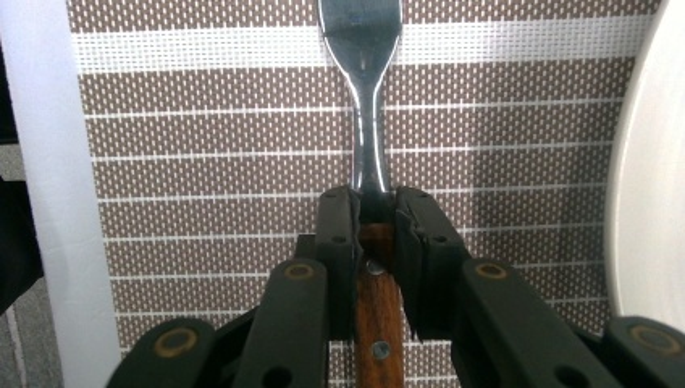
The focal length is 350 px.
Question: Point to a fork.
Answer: 367,122

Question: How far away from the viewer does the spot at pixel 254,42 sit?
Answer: Maybe 10.1 centimetres.

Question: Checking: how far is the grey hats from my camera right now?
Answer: I can't see the grey hats here.

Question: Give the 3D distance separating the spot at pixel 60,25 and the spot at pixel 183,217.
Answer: Somewhere around 6.5 centimetres.

